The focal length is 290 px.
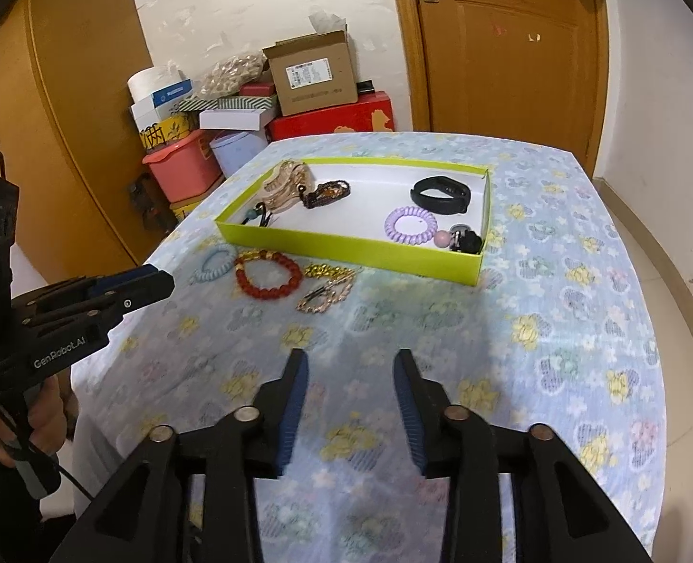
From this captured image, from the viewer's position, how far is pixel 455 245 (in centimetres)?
23.5

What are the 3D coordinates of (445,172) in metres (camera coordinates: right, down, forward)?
(0.113, -0.125, 0.305)

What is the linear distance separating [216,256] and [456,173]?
0.29 metres

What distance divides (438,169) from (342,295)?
19.1 cm

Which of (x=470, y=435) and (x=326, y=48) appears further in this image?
(x=326, y=48)

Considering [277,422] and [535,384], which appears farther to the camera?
[535,384]

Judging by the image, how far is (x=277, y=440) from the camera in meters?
0.07

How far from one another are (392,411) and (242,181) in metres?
0.42

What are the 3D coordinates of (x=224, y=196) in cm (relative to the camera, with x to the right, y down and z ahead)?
(-19.3, -13.4, 42.1)

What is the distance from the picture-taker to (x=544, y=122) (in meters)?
0.85

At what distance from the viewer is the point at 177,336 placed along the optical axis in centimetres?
23.9

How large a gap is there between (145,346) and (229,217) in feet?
0.58

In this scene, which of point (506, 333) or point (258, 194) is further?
point (258, 194)

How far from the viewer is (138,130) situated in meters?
0.72

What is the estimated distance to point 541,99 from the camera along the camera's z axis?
77.8 cm

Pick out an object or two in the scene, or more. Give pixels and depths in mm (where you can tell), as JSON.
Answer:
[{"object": "red bead bracelet", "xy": [268, 275]}, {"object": "lime-green tray", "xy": [351, 249], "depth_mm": 246}]

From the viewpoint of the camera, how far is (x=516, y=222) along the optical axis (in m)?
0.26

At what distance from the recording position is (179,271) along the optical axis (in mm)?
309
